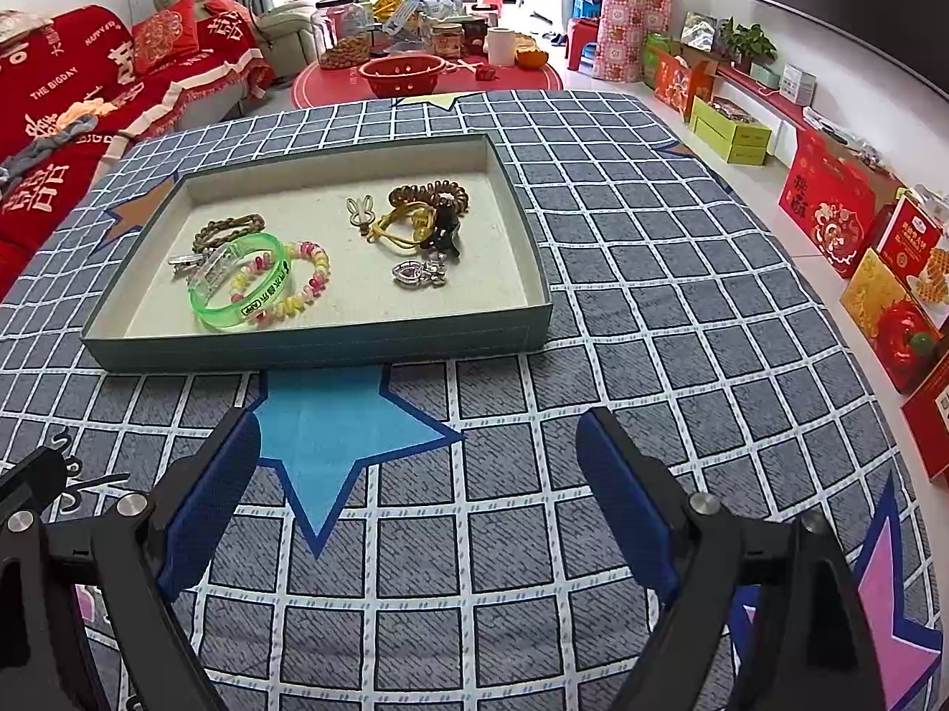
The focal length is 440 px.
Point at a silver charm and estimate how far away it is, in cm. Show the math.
Location: (413, 273)
Opposite edges: (393, 275), (445, 271)
Apparent size = sqrt((445 - 393)^2 + (275 - 271)^2) = 52 px
True size ≈ 3.3 cm
Depth = focal length * true size / apparent size = 440 * 3.3 / 52 = 27.9 cm
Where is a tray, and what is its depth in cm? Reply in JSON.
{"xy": [497, 321], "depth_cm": 21.7}
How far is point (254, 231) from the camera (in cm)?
33.3
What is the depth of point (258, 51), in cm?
203.0
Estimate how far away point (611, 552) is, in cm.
15.2
